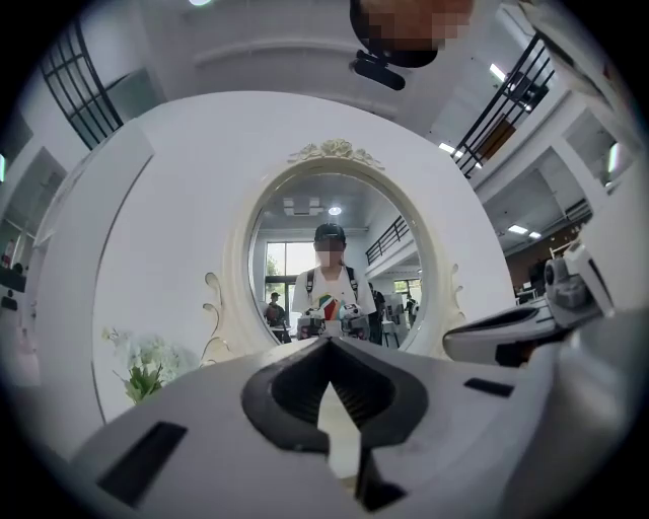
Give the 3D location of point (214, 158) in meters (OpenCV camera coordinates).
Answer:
(-0.405, -0.370, 0.420)

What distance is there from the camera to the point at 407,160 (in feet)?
1.723

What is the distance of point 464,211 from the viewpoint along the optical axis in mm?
472

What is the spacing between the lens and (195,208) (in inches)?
13.15

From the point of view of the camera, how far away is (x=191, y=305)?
0.818 feet

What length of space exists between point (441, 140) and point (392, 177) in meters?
5.306

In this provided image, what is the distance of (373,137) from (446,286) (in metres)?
0.681

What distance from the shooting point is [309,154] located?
0.400 metres

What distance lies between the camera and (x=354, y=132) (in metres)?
0.565

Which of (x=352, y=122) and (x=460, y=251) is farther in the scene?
(x=352, y=122)

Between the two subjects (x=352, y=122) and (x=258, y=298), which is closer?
(x=258, y=298)

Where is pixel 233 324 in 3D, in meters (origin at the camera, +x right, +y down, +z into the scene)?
(-0.172, 0.120, 0.247)

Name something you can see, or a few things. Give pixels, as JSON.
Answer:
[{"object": "person", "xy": [330, 288]}]

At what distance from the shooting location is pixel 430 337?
286 mm

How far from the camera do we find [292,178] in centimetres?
40.5

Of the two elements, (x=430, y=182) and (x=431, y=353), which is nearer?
(x=431, y=353)

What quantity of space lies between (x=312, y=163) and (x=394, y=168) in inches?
11.65

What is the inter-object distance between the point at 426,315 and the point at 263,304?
0.377 m
